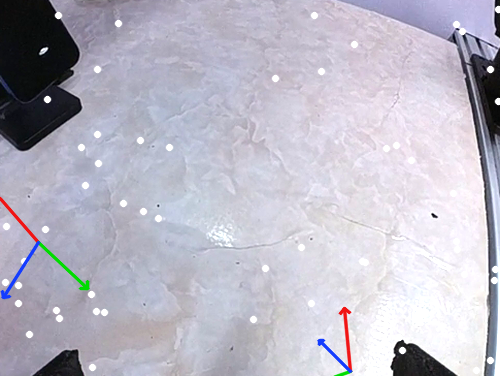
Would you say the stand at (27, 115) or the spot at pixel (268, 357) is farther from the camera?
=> the stand at (27, 115)
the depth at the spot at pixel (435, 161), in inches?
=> approximately 11.8 in
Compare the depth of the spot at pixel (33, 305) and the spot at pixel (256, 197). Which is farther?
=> the spot at pixel (256, 197)
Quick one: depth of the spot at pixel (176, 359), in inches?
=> approximately 6.9 in
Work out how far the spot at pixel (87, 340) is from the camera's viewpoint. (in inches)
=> approximately 6.8 in
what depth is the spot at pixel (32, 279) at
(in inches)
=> approximately 7.5 in
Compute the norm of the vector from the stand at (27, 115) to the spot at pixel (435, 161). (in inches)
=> approximately 14.3 in
